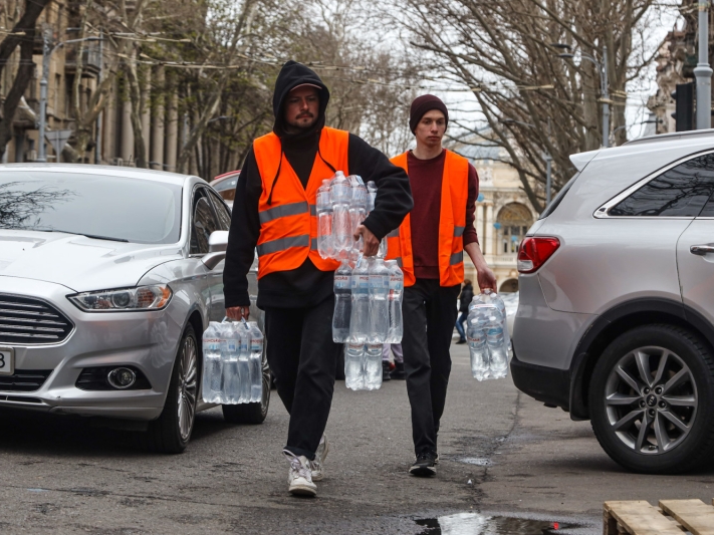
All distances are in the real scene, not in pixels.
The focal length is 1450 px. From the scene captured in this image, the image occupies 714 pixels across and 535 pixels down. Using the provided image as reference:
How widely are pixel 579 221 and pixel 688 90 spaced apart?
37.5 ft

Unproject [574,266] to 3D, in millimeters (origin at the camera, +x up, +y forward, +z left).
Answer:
(5, 7523, -1134)

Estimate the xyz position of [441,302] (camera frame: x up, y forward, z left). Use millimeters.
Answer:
(-182, 7489, -437)

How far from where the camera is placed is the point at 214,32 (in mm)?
40780

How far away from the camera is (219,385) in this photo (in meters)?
7.08

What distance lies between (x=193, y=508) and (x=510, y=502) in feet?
4.61

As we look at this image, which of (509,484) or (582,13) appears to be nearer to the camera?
(509,484)

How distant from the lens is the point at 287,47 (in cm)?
4036

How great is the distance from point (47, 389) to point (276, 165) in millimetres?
1727

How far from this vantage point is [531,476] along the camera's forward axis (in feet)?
24.0

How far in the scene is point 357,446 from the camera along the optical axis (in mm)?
8594

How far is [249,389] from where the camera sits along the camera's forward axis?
22.7 feet

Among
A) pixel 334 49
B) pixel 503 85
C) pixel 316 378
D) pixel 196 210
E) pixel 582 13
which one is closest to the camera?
pixel 316 378

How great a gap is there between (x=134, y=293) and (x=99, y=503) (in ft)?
5.85

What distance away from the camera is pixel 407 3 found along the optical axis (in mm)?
30415

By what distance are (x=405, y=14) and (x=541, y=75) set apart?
465 cm

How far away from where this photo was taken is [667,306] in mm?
7173

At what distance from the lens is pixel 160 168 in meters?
65.5

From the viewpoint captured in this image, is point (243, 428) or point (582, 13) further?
point (582, 13)

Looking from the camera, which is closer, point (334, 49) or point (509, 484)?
point (509, 484)

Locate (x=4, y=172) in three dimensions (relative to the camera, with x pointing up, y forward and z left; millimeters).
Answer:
(593, 9008, 2191)

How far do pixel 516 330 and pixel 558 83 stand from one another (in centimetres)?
2622

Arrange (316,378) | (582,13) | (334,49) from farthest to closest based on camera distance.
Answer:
1. (334,49)
2. (582,13)
3. (316,378)
